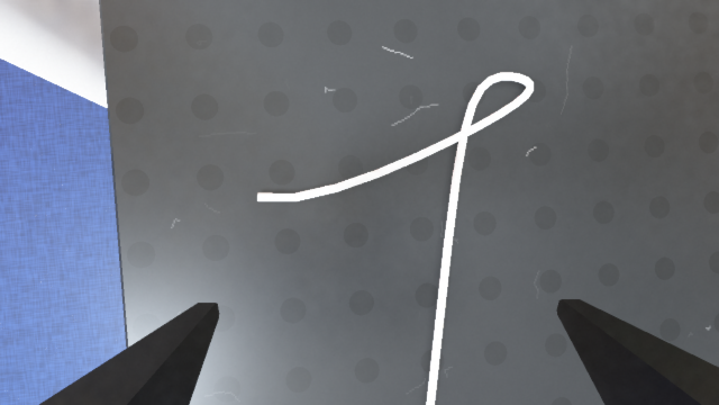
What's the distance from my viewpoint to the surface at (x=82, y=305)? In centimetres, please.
102.8 cm.
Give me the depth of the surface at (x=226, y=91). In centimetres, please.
16.8 cm.
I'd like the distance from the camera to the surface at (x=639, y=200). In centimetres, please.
19.1 cm.
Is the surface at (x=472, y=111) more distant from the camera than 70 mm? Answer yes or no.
Yes.
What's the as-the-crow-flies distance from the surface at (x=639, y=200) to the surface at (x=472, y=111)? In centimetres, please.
10.2 cm.
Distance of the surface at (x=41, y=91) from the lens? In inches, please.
40.3 in.
